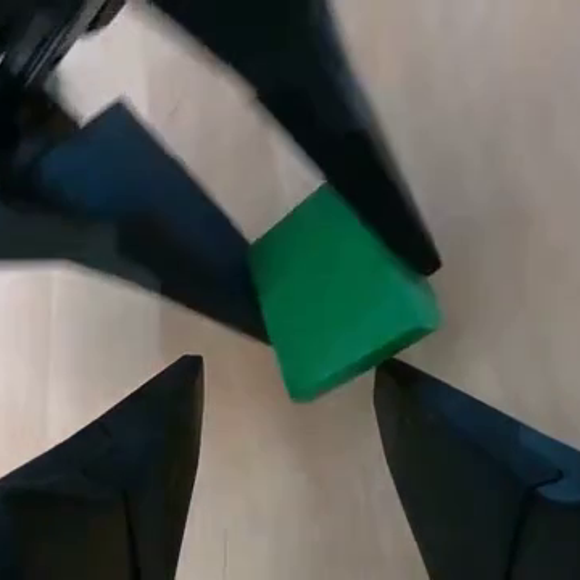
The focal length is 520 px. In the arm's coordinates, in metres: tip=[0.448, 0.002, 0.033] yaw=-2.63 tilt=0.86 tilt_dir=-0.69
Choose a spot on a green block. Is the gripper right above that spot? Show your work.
Green block: pixel (350, 306)
Going straight down, the gripper lands at: (337, 419)
Error right in the image ~ 0.017 m
Error up in the image ~ 0.009 m
Image right, in the arm's axes = (cos(yaw), sin(yaw)) = (cos(-2.63), sin(-2.63)) = (-0.872, -0.490)
Image up, in the arm's axes = (-sin(yaw), cos(yaw)) = (0.490, -0.872)
Move = error right * image right + error up * image up = 0.017 * (-0.872, -0.490) + 0.009 * (0.490, -0.872) = (-0.010, -0.016) m
Goal = tip + move = (0.448, 0.002) + (-0.010, -0.016) = (0.438, -0.014) m
Distance to move = sqrt((-0.010)**2 + (-0.016)**2) = 0.019 m
Lined up (within 0.02 m)? 0.019 < 0.02, so yes
